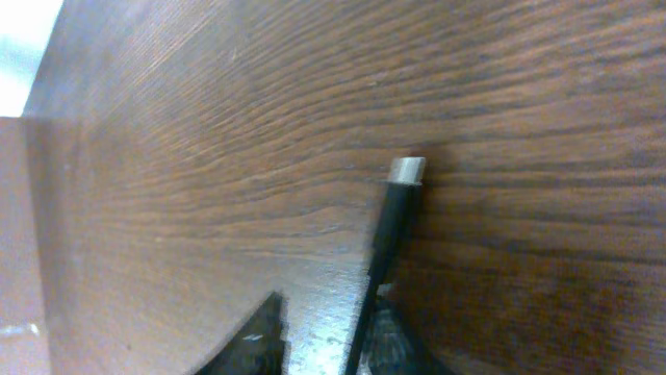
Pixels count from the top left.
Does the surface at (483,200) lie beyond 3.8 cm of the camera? Yes.
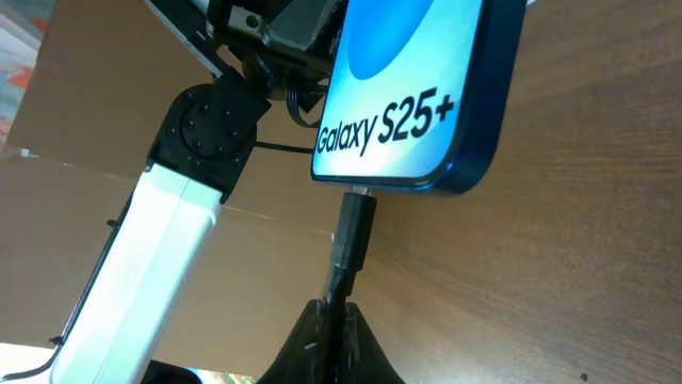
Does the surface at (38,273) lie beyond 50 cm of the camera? Yes.
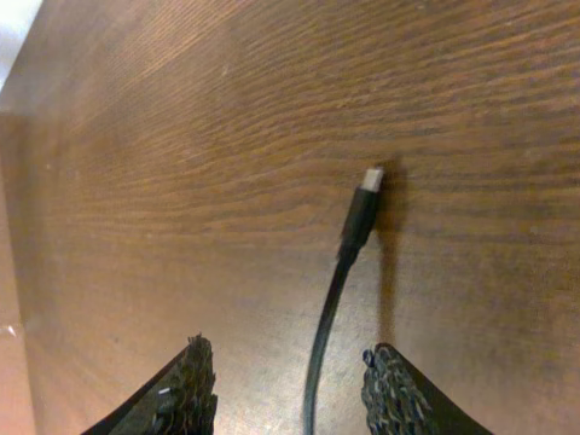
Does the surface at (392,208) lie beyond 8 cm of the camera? Yes.
